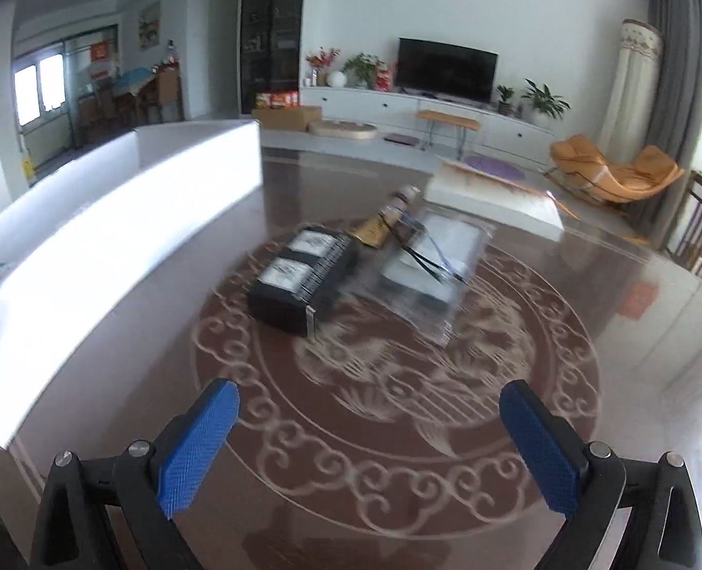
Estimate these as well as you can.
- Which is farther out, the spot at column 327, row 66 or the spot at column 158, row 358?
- The spot at column 327, row 66.
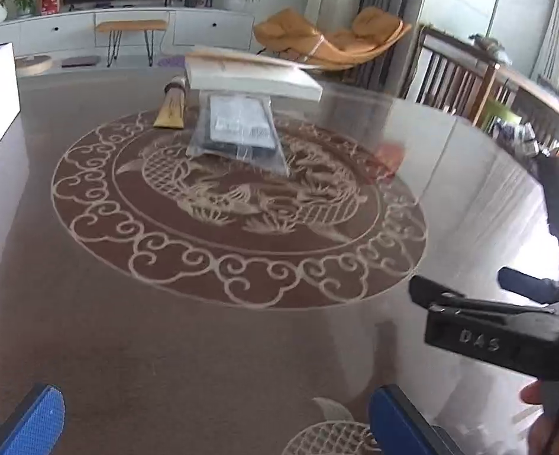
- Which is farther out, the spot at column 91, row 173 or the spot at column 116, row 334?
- The spot at column 91, row 173.
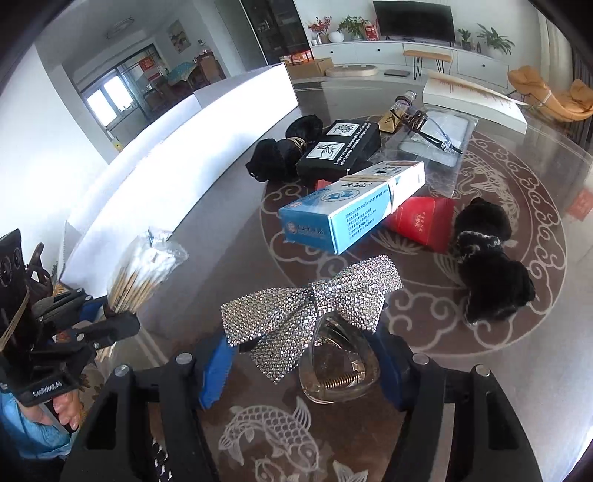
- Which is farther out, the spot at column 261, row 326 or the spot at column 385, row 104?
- The spot at column 385, row 104.
